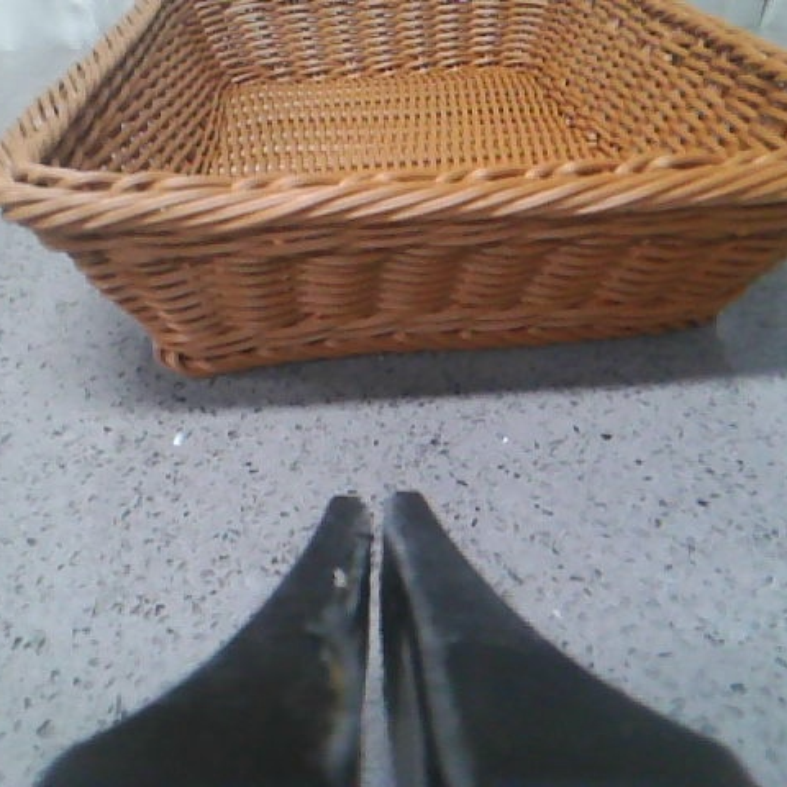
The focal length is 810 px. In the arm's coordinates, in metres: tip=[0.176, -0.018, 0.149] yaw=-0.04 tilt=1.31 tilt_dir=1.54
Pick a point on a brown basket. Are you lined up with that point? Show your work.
Brown basket: pixel (313, 179)
Spot straight below the gripper: (365, 761)
Error right in the image ≈ -0.012 m
Error up in the image ≈ 0.101 m
Image right, in the arm's axes = (cos(yaw), sin(yaw)) = (cos(-0.04), sin(-0.04)) = (0.999, -0.040)
Image up, in the arm's axes = (-sin(yaw), cos(yaw)) = (0.040, 0.999)
Move = error right × image right + error up × image up = -0.012 × (0.999, -0.040) + 0.101 × (0.040, 0.999) = (-0.008, 0.101) m
Goal = tip + move = (0.176, -0.018) + (-0.008, 0.101) = (0.168, 0.083) m
Length of the move = √((-0.008)² + 0.101²) = 0.101 m
Lined up (within 0.02 m)? 0.101 ≥ 0.02, so no
